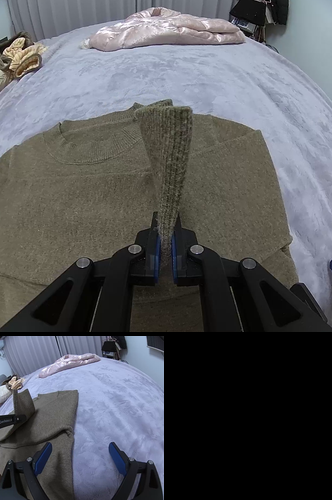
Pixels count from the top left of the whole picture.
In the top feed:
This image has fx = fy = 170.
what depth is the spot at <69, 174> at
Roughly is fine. about 176 mm
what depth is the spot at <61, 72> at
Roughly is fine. about 364 mm
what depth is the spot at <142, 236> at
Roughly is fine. about 91 mm
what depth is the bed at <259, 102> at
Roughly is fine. about 271 mm
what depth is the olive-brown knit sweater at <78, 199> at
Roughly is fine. about 156 mm
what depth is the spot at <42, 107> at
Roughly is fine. about 269 mm
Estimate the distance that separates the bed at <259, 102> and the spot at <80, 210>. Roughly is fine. about 340 mm
